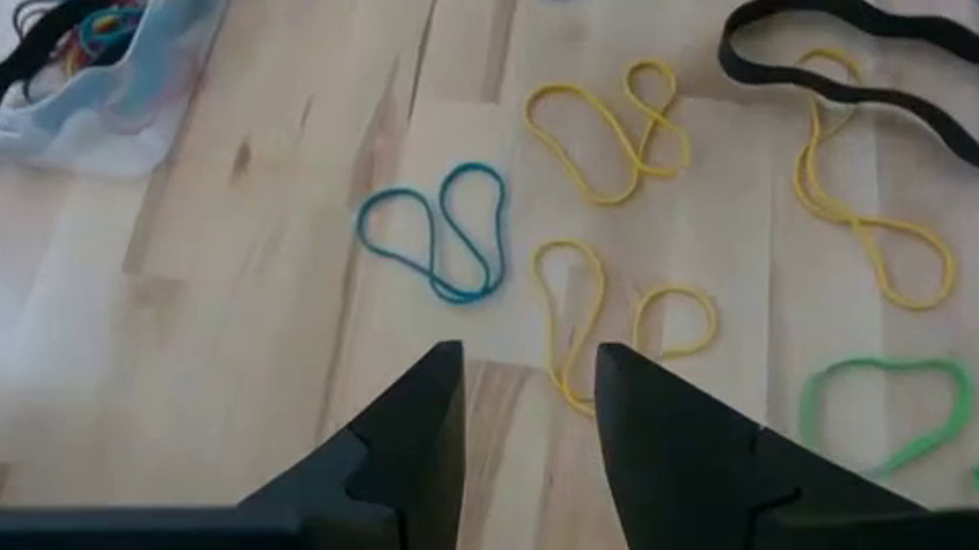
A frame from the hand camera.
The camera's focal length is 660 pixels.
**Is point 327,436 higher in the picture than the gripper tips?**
no

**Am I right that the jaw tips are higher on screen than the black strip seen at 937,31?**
no

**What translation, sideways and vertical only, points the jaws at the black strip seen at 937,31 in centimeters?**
20.9cm right and 4.9cm up

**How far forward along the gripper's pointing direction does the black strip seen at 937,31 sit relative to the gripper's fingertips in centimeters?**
23.2cm

